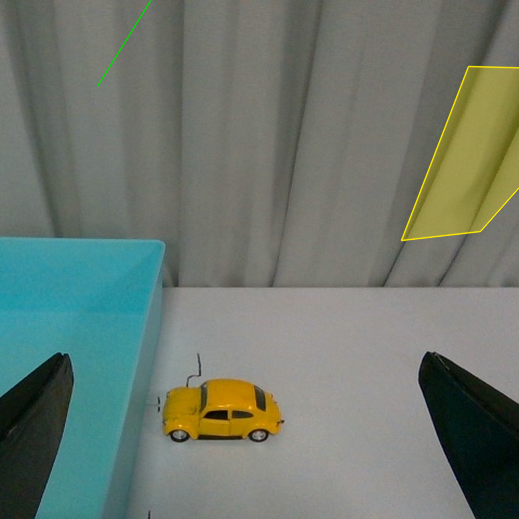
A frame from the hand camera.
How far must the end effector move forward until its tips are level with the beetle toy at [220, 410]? 0.176 m
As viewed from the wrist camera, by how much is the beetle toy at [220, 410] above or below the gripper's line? down by 0.217 m
